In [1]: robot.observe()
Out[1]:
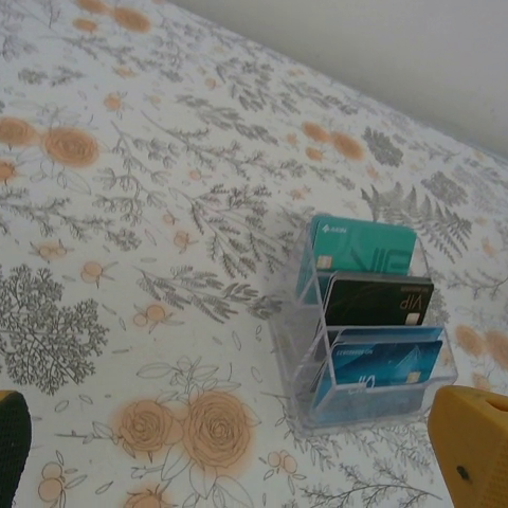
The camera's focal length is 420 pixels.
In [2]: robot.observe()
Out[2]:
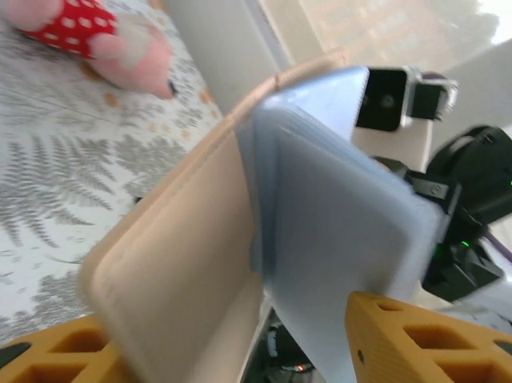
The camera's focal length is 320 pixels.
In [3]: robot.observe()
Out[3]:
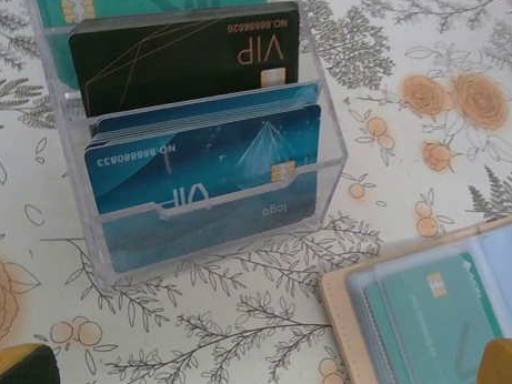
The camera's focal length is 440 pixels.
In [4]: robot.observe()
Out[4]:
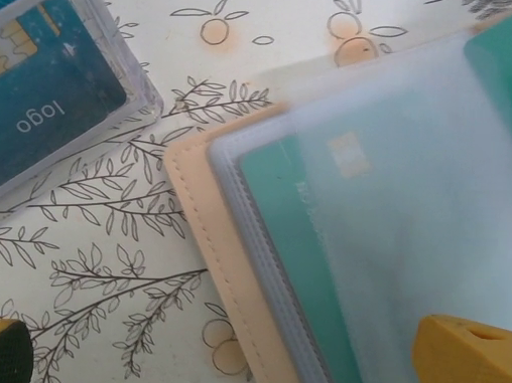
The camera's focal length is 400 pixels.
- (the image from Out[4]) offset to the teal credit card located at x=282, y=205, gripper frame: Right 0.016 meters, then up 0.024 meters, then forward 0.022 meters.
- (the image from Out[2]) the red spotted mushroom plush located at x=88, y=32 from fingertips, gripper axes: Left 0.177 meters, then up 0.083 meters, then forward 0.294 meters.
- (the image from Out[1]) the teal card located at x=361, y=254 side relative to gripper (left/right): Right.
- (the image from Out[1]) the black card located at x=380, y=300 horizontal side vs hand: Right.
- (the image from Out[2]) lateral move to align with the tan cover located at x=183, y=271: Left 0.016 meters.
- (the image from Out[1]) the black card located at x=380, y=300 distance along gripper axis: 0.160 meters.
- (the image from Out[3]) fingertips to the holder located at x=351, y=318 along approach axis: 0.085 meters.
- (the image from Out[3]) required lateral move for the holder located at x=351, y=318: Right.
